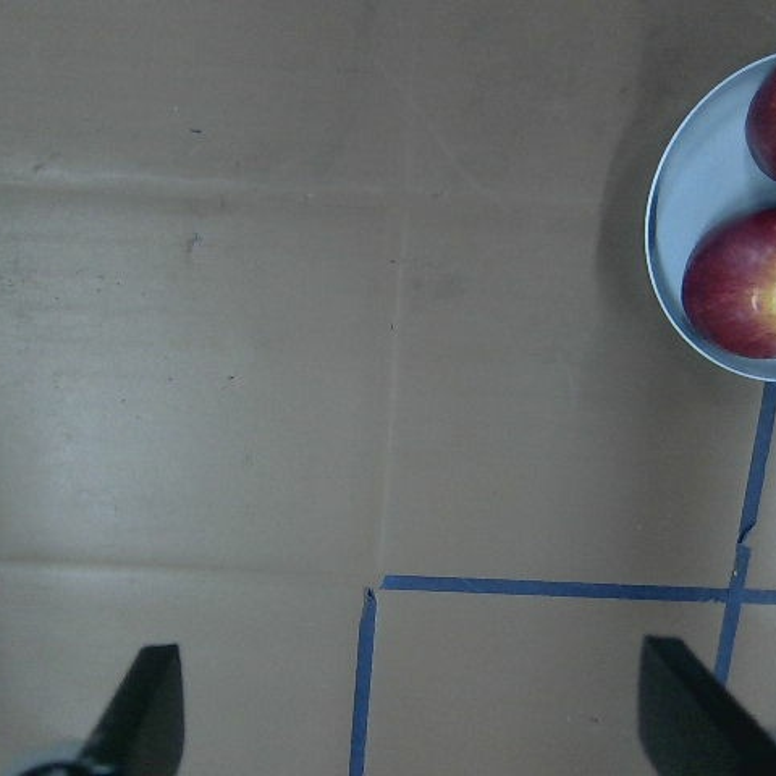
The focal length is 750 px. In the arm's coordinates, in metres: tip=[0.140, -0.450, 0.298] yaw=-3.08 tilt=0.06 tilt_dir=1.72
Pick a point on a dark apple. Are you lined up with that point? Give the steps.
Dark apple: pixel (770, 275)
Where the gripper would land: (370, 411)
Offset right in the picture ≈ 0.199 m
Offset up in the picture ≈ 0.080 m
Picture right, in the arm's axes = (cos(yaw), sin(yaw)) = (cos(-3.08), sin(-3.08)) = (-0.998, -0.062)
Picture up, in the arm's axes = (-sin(yaw), cos(yaw)) = (0.062, -0.998)
Move = offset right · picture right + offset up · picture up = 0.199 · (-0.998, -0.062) + 0.080 · (0.062, -0.998) = (-0.194, -0.092) m
New position = tip + move = (0.140, -0.450) + (-0.194, -0.092) = (-0.054, -0.542) m
Length of the move = √((-0.194)² + (-0.092)²) = 0.215 m
Lined up (within 0.02 m)? 0.215 ≥ 0.02, so no
